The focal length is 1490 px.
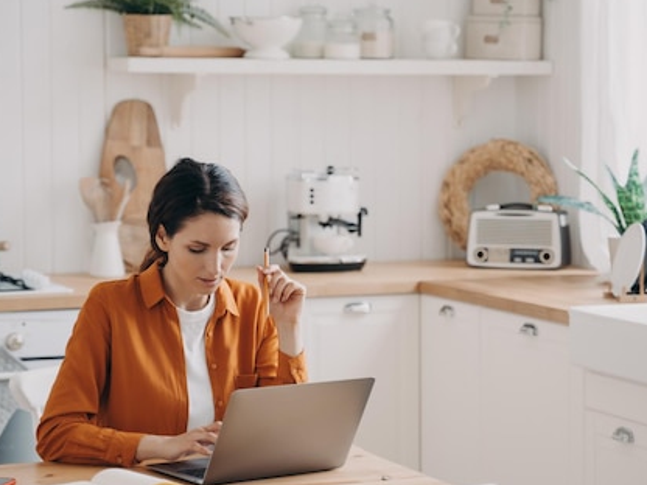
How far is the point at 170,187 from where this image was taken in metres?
2.82

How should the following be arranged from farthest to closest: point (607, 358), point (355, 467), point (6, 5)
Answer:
point (6, 5) > point (607, 358) > point (355, 467)

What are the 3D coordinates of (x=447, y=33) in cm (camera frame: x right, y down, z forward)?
(40, -67, 480)

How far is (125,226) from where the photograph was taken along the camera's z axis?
15.1ft

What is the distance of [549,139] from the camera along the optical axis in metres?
4.92

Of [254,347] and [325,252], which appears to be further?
[325,252]

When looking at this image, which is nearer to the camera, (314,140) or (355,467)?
(355,467)

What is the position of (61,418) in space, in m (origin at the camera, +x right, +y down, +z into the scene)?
(-0.47, 0.32, 2.68)

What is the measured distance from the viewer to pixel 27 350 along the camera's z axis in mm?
4034

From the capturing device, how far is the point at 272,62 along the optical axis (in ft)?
14.8

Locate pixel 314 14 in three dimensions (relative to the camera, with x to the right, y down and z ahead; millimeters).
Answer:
(-27, -722, 4729)

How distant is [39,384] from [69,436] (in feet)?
1.64

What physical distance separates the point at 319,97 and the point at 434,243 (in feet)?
2.10

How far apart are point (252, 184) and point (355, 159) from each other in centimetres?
37

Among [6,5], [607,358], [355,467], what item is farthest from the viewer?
[6,5]

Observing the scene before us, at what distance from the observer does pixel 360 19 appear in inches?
189

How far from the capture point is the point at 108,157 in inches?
181

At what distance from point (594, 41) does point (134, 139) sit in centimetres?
144

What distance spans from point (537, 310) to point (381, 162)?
1277 millimetres

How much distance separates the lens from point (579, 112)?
15.6 ft

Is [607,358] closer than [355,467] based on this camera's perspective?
No

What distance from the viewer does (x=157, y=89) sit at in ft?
15.3

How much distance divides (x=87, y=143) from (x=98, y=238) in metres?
0.33
